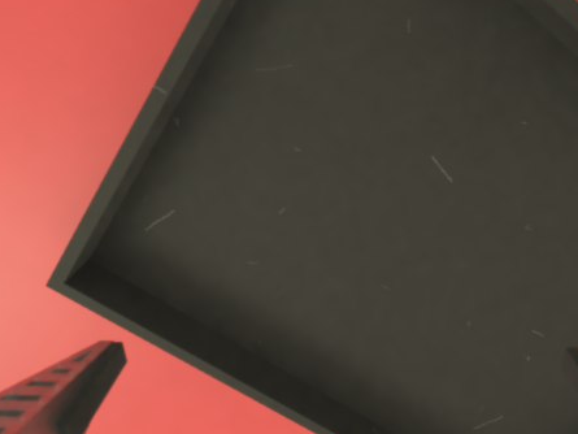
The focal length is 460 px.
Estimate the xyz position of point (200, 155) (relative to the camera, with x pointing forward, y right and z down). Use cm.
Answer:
(16.7, -3.1, -2.2)

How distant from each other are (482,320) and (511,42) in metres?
0.105

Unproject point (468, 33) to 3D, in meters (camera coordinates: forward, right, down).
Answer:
(0.144, 0.056, -0.057)

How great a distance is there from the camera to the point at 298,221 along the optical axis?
0.568 feet

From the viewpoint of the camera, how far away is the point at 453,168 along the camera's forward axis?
160mm

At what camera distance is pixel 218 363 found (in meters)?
0.181

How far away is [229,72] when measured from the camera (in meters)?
0.155

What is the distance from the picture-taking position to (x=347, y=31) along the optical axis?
147mm

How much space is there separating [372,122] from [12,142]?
0.129 metres

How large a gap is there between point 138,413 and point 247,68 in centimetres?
16.7

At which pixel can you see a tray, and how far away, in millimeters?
[417,211], 168 millimeters

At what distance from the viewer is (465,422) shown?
0.204 metres

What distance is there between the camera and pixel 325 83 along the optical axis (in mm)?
154

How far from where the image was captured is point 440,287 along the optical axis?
179mm

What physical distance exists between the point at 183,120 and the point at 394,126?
0.236 feet
